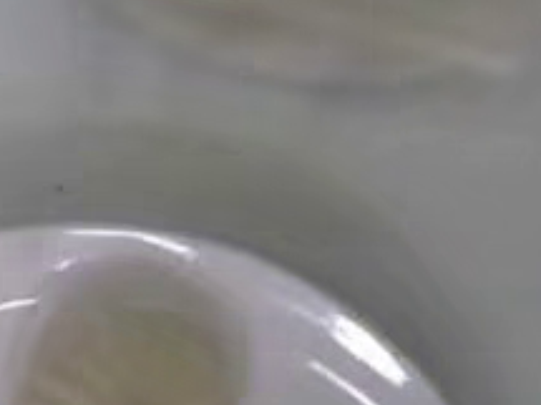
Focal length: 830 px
I'd like the distance from the camera to the spot at pixel 157,313. In centimeters, please. Just the number.
29.2
Can you tell how far the spot at pixel 283,358 is from the camera? In centimeters, please. Just the number.
30.3
What is the true 3D distance from the spot at pixel 69,119 to the spot at pixel 184,313? In centimeters, please. Just the number.
9.0
Please tell me the depth of the spot at pixel 184,313 as seen from the camera. In centimeters, please. Just the number.
29.6
How far into the scene is the spot at pixel 106,308, counting from the camera? In centimeters, please. Just the number.
29.0
